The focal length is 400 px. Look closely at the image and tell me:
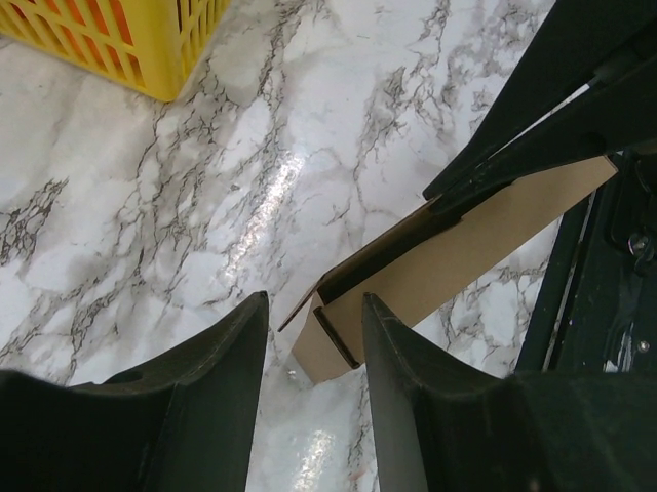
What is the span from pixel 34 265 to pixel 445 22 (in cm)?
43.2

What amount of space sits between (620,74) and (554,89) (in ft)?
0.060

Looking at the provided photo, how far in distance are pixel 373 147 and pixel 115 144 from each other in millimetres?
208

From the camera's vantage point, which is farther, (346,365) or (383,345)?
(346,365)

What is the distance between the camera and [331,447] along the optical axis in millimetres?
284

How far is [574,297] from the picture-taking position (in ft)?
1.218

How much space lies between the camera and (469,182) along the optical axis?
0.159m

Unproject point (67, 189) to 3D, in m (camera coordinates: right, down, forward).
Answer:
(-0.188, -0.044, 0.284)

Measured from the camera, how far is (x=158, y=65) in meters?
0.261

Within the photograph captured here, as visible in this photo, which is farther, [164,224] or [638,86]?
[164,224]

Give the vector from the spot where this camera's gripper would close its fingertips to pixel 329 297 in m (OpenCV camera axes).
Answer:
(0.005, 0.002, 0.030)

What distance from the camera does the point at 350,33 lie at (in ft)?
1.256

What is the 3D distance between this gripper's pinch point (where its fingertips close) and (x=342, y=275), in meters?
0.034

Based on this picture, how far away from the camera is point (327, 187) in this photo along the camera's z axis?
33.5cm

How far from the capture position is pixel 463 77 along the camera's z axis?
0.404 m

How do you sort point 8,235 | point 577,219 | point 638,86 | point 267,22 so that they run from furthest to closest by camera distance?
1. point 577,219
2. point 267,22
3. point 8,235
4. point 638,86

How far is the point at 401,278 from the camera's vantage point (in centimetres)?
18.6

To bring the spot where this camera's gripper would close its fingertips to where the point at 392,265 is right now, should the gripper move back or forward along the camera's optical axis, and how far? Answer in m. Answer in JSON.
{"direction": "forward", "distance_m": 0.037}

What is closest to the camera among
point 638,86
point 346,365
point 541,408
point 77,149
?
point 541,408

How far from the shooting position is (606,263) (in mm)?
388

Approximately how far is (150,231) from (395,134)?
0.224 m

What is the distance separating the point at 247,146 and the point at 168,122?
0.063m

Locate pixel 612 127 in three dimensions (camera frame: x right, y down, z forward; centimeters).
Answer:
(7.6, -3.3, 10.8)

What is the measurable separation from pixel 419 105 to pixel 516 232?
21.7 centimetres

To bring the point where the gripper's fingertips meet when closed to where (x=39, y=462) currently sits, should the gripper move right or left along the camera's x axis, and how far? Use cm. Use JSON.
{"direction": "left", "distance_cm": 2.1}

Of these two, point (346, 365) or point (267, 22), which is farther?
point (267, 22)

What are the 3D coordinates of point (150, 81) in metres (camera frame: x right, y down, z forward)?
(-0.127, -0.119, 0.280)
